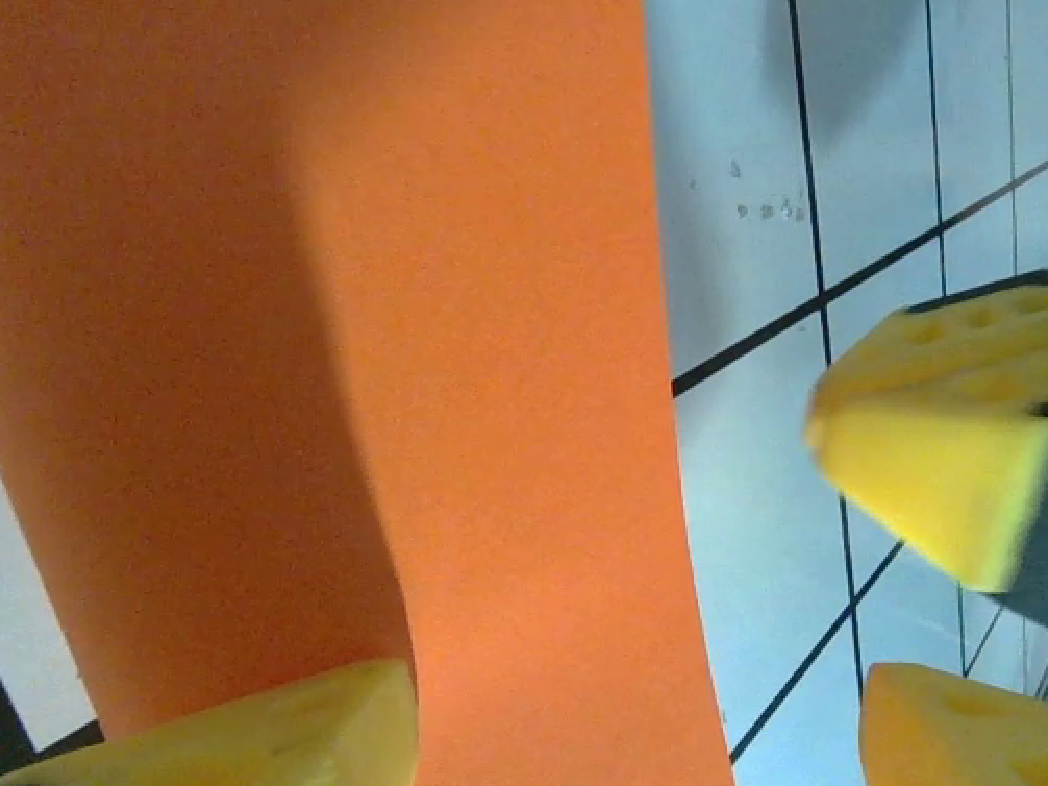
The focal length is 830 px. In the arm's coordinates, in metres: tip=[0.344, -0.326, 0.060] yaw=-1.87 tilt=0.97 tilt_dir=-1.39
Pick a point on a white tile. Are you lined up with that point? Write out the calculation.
White tile: pixel (740, 269)
Going straight down, the gripper lands at: (389, 620)
Error right in the image ≈ 0.101 m
Error up in the image ≈ 0.058 m
Image right, in the arm's axes = (cos(yaw), sin(yaw)) = (cos(-1.87), sin(-1.87)) = (-0.295, -0.956)
Image up, in the arm's axes = (-sin(yaw), cos(yaw)) = (0.956, -0.295)
Move = error right · image right + error up · image up = 0.101 · (-0.295, -0.956) + 0.058 · (0.956, -0.295) = (0.026, -0.114) m
New position = tip + move = (0.344, -0.326) + (0.026, -0.114) = (0.370, -0.440) m
Distance to move = √(0.026² + (-0.114)²) = 0.117 m
Lined up (within 0.02 m)? 0.117 ≥ 0.02, so no
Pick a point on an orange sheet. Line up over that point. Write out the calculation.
Orange sheet: pixel (315, 303)
Going straight down, the gripper lands at: (389, 620)
Error right in the image ≈ -0.011 m
Error up in the image ≈ 0.047 m
Image right, in the arm's axes = (cos(yaw), sin(yaw)) = (cos(-1.87), sin(-1.87)) = (-0.295, -0.956)
Image up, in the arm's axes = (-sin(yaw), cos(yaw)) = (0.956, -0.295)
Move = error right · image right + error up · image up = -0.011 · (-0.295, -0.956) + 0.047 · (0.956, -0.295) = (0.048, -0.003) m
New position = tip + move = (0.344, -0.326) + (0.048, -0.003) = (0.392, -0.329) m
Distance to move = √(0.048² + (-0.003)²) = 0.048 m
Lined up already (within 0.02 m)? 0.048 ≥ 0.02, so no
